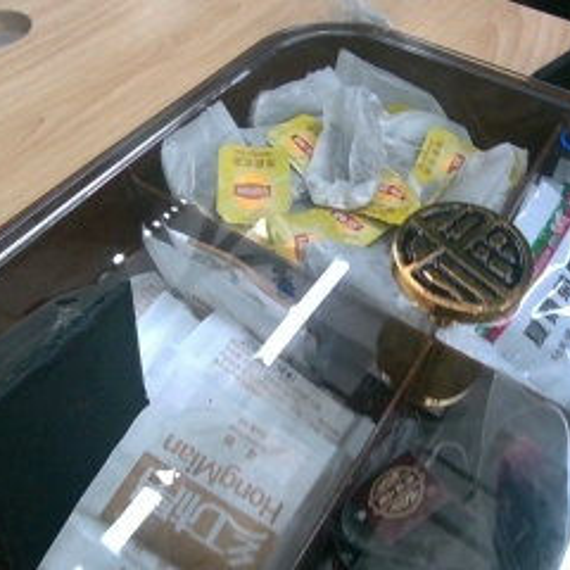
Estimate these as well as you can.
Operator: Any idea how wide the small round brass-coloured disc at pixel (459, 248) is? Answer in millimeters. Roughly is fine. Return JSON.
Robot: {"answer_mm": 31}
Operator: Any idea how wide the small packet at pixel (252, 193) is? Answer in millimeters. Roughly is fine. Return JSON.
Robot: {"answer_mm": 26}
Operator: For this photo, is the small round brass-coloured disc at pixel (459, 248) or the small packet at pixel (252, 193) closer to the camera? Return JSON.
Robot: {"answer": "small round brass-coloured disc"}
